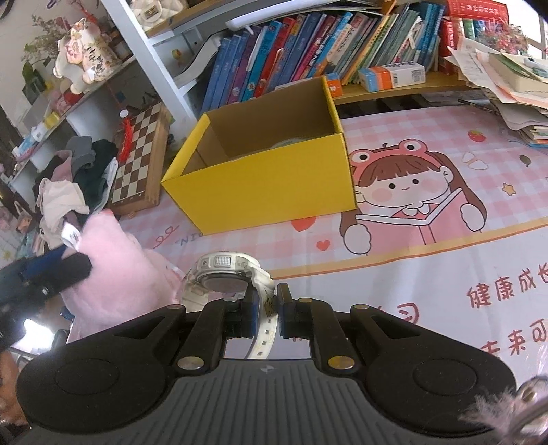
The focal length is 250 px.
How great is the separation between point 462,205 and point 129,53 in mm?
762

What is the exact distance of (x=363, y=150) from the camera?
0.398 m

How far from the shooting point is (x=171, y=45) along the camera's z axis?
52.4 centimetres

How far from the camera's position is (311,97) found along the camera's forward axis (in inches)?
15.96

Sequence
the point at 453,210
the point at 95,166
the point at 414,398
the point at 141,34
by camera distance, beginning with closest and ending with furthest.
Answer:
the point at 414,398 → the point at 453,210 → the point at 141,34 → the point at 95,166

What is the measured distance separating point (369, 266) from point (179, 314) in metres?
0.237

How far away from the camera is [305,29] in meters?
0.416

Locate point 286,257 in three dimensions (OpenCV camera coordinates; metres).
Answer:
(0.027, 0.038, 0.319)

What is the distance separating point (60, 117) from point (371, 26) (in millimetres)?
944

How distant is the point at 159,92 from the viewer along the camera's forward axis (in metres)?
0.473

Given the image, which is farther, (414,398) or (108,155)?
(108,155)

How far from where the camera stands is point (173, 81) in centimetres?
47.1

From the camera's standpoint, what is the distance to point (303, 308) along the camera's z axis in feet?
0.317

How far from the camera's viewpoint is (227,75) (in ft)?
1.714

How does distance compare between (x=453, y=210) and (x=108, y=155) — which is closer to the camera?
(x=453, y=210)

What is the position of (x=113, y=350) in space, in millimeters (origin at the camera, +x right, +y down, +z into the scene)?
(-40, 33, 54)

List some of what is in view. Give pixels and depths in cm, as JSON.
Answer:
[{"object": "white wristwatch", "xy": [224, 274], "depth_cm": 14.1}]

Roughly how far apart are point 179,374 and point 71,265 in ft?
0.423
